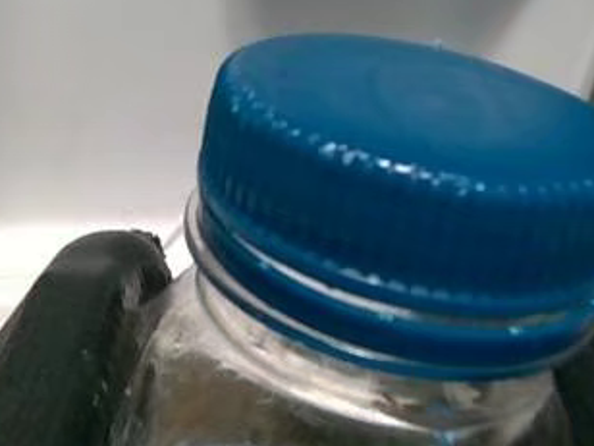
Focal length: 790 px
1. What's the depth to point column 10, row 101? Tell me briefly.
That's 31.4 cm.
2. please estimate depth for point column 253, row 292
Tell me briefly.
Approximately 6.1 cm.
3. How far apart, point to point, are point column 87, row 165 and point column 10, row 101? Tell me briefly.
They're about 4.4 cm apart.
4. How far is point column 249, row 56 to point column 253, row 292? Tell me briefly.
Roughly 2.1 cm.
